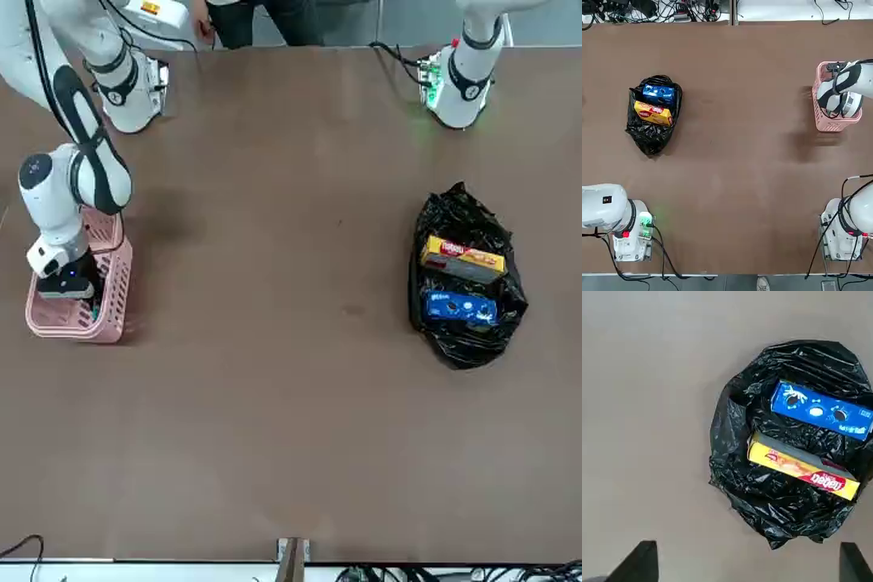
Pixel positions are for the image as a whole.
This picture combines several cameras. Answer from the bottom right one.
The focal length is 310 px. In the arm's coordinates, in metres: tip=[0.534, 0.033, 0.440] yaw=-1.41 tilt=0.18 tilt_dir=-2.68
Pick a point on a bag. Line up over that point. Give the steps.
Bag: at (773, 506)
Spot straight below the gripper: (753, 406)
Offset right in the picture ≈ 0.036 m
Offset up in the picture ≈ -0.190 m
Picture right, in the arm's axes = (cos(yaw), sin(yaw)) = (cos(-1.41), sin(-1.41)) = (0.160, -0.987)
Picture up, in the arm's axes = (-sin(yaw), cos(yaw)) = (0.987, 0.160)
Move = offset right · picture right + offset up · picture up = 0.036 · (0.160, -0.987) + (-0.190) · (0.987, 0.160) = (-0.182, -0.066) m
New position = tip + move = (0.534, 0.033) + (-0.182, -0.066) = (0.352, -0.033) m
Length of the move = √((-0.182)² + (-0.066)²) = 0.194 m
Lined up before moving (within 0.02 m)? 0.194 ≥ 0.02, so no
